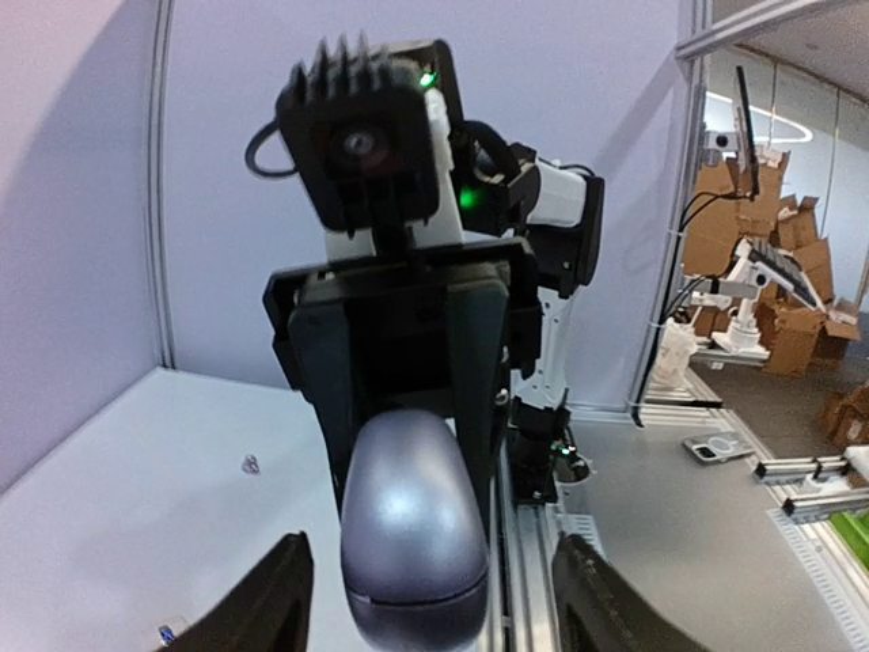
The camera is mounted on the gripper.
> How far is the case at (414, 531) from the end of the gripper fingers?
2.7 cm
